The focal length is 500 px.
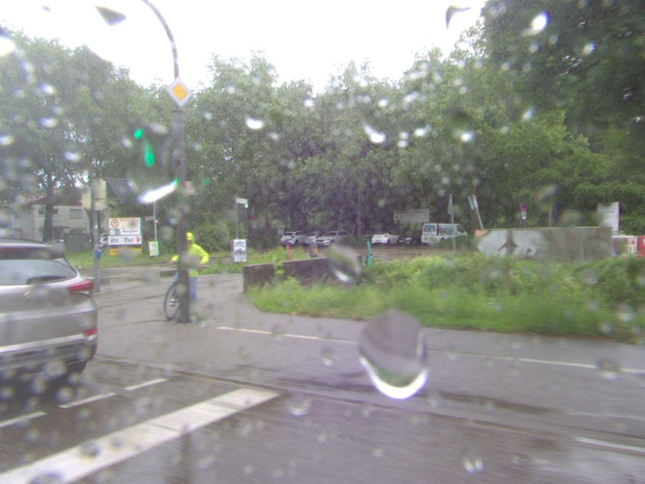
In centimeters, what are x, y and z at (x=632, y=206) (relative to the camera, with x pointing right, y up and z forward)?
(1791, 195, 2854)

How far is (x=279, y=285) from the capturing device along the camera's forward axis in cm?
1206

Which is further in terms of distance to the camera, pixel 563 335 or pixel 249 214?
pixel 249 214

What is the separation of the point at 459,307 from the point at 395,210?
4464 cm

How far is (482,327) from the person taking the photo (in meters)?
7.76

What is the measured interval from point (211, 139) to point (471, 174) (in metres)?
31.2

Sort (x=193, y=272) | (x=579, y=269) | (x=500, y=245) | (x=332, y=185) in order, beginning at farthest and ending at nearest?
(x=332, y=185) → (x=500, y=245) → (x=579, y=269) → (x=193, y=272)

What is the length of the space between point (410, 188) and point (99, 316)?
48.2 m

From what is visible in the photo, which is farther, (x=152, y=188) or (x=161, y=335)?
(x=152, y=188)

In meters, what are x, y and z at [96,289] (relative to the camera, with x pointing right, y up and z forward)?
(-2.40, -0.48, 5.38)

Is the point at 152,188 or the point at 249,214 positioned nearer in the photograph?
the point at 152,188

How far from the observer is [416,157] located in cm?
4009

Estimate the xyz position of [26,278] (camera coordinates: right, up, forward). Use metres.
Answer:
(-2.75, -0.32, 4.74)

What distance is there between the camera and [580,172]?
29949 mm

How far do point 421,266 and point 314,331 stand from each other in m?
9.54

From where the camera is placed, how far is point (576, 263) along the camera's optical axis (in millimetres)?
14815

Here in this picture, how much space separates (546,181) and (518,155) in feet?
12.7

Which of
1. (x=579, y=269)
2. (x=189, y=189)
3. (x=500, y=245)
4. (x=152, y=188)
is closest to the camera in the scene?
(x=189, y=189)

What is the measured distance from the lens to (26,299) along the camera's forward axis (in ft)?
15.3

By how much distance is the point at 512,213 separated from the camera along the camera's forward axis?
201 ft

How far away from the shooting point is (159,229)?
38.4 meters

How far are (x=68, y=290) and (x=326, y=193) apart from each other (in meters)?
39.0

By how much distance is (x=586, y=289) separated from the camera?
12613 millimetres
